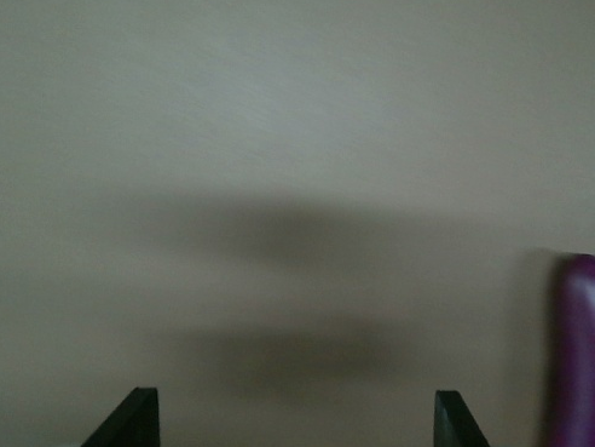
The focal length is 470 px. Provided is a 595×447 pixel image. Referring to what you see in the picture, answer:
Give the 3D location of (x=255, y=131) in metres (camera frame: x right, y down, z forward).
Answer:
(-0.022, -0.050, 0.256)

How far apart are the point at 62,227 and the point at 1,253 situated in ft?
0.119

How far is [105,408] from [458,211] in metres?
0.232

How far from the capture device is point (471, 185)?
10.23 inches

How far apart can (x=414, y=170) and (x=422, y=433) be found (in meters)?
0.158

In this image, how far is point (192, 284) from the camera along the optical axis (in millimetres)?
267

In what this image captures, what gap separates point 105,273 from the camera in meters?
0.266

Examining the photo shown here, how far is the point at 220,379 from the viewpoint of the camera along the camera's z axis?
10.80 inches

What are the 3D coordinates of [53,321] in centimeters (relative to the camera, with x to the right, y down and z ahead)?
(-13.6, 5.5, 27.0)

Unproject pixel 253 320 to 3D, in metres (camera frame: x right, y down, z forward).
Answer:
(-0.025, 0.055, 0.270)

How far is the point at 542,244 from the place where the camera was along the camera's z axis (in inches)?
10.40

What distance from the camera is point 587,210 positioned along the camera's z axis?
26.1cm

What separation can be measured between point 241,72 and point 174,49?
0.037 meters

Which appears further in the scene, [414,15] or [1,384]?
[1,384]

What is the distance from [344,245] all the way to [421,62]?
0.358 ft

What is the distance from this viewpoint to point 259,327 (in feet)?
0.886

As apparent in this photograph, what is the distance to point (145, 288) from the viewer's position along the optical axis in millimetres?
267

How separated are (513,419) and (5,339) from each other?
30.0cm

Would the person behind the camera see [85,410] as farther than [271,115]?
Yes

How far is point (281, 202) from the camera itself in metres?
0.261
